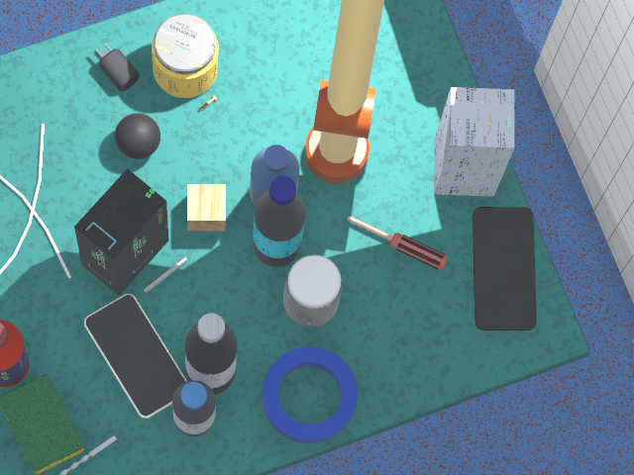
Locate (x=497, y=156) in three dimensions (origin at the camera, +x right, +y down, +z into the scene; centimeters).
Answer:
(21.3, -9.5, 264.6)

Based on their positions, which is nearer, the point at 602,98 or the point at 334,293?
the point at 334,293

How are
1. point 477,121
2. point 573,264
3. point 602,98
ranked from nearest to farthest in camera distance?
1. point 477,121
2. point 602,98
3. point 573,264

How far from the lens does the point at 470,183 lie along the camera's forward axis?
275.0cm

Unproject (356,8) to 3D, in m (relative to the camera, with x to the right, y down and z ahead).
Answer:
(0.042, -0.249, 2.443)

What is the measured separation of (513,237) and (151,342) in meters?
0.465

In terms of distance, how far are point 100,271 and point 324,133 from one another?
315 mm

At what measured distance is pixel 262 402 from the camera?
8.910 ft

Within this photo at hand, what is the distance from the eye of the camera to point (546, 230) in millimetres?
3729

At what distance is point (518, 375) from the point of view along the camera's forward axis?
8.990 feet

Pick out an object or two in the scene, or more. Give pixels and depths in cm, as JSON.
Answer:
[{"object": "phone", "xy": [135, 354], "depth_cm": 271.6}, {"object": "bottle", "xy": [193, 408], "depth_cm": 258.6}]

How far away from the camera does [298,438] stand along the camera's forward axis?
105.64 inches

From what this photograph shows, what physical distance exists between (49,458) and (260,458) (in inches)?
9.89

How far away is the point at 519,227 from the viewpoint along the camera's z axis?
2783mm

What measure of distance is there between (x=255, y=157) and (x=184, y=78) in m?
0.145

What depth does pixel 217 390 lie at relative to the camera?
2.694 meters

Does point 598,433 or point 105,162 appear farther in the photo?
point 598,433

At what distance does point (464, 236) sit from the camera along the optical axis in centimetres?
278.5
